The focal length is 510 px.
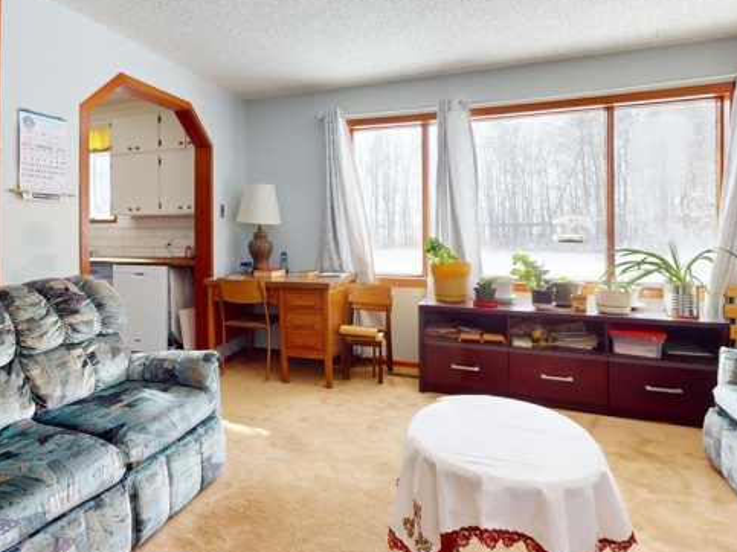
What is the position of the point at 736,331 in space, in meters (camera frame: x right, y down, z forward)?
(2.19, 0.30, 3.63)

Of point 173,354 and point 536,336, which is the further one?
point 536,336

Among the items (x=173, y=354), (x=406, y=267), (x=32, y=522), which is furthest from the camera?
(x=406, y=267)

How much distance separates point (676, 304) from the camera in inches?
142

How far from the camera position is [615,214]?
13.5ft

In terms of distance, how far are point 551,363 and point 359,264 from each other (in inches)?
64.9

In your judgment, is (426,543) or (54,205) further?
(54,205)

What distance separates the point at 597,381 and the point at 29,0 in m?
4.07

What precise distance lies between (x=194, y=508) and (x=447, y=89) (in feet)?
11.7

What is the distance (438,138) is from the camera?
4204 mm

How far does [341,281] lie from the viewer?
416cm

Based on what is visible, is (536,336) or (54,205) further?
(536,336)

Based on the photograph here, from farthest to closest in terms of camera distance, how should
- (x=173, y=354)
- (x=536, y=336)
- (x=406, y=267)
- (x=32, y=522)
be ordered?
1. (x=406, y=267)
2. (x=536, y=336)
3. (x=173, y=354)
4. (x=32, y=522)

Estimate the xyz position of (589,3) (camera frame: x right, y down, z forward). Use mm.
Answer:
(1224, -1567, 2998)

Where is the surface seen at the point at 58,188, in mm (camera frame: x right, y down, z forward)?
(-1782, -499, 2599)

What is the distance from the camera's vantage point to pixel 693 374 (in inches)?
138

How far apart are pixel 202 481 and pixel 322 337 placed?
1.77 meters

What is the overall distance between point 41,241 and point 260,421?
1.70 meters

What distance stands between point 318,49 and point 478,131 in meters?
1.56

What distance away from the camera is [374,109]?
14.5 feet

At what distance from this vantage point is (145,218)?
184 inches

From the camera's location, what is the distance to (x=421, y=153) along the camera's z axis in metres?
4.45

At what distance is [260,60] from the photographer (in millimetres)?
3578
